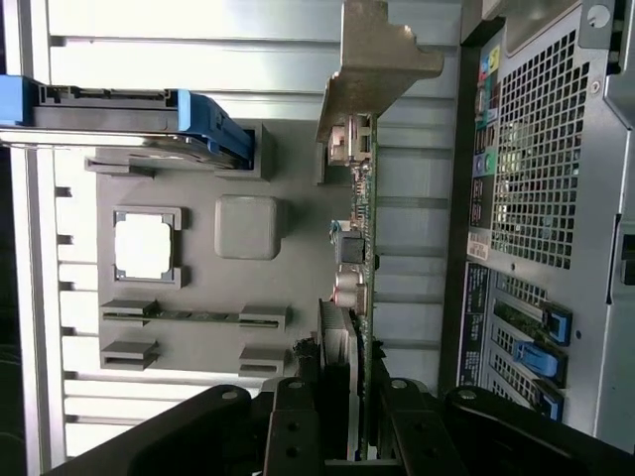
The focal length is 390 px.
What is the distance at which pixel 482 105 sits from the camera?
0.28 meters

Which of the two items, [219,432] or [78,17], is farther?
[78,17]

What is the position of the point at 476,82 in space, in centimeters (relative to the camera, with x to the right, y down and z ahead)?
(11.8, -11.8, 28.5)

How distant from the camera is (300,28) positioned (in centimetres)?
30.2

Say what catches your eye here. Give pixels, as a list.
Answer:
- card [363,228]

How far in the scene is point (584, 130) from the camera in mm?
166

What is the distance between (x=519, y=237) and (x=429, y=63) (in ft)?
0.55

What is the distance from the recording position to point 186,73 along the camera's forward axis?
12.19 inches

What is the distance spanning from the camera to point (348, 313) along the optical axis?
145 millimetres

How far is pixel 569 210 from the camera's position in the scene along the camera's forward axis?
17.7cm

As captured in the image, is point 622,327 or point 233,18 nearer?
point 622,327

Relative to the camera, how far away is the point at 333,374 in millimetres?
122

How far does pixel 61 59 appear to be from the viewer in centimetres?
31.3

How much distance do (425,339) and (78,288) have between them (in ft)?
0.98

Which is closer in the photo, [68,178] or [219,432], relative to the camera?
[219,432]

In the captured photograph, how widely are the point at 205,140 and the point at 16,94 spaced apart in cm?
7.6

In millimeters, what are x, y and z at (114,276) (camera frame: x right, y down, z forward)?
(-160, 26, 307)

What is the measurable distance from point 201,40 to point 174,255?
172 millimetres
